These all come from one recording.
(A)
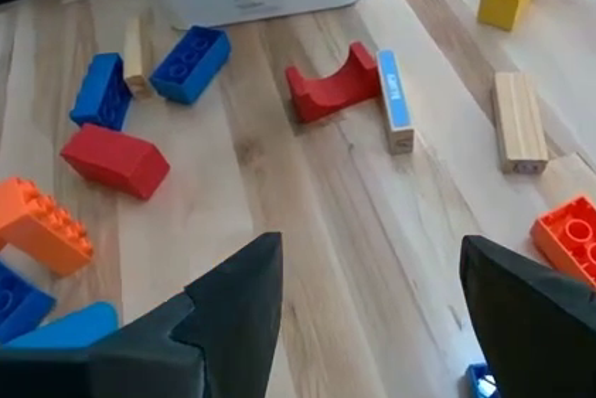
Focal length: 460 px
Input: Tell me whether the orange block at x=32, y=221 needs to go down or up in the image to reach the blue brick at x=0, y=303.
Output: down
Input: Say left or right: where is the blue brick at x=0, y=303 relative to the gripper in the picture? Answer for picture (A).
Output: left
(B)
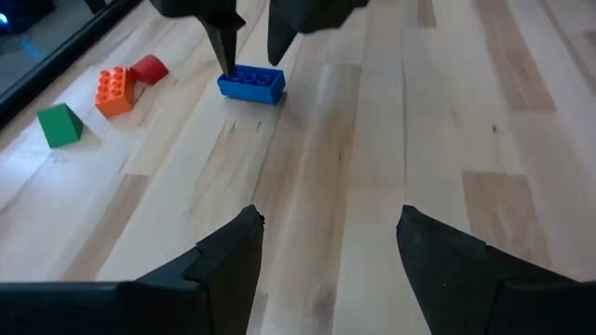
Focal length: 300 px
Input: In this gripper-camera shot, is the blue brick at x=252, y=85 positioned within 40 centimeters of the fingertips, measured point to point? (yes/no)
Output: yes
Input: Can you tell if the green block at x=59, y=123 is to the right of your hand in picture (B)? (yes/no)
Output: no
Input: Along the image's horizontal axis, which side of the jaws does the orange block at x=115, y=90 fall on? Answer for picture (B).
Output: left
